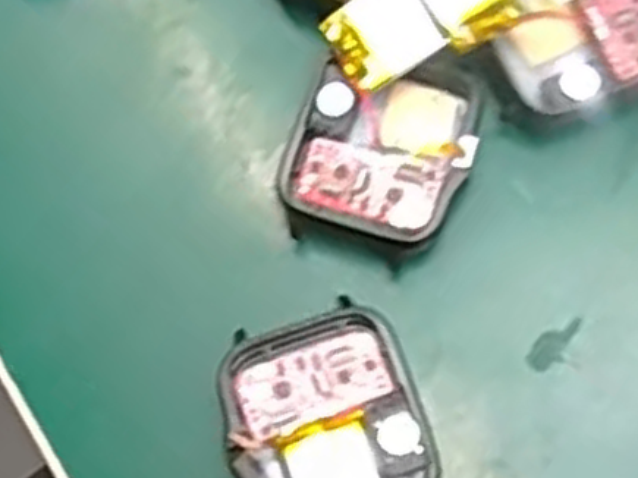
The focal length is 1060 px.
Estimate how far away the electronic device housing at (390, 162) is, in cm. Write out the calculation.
Endpoints: (397, 82), (397, 267)
Actual span ≈ 4.0 cm
Apparent span = 267 − 82 = 185 px
Distance = focal length × actual span ÷ apparent span = 1060 × 4.0 ÷ 185 = 22.9 cm
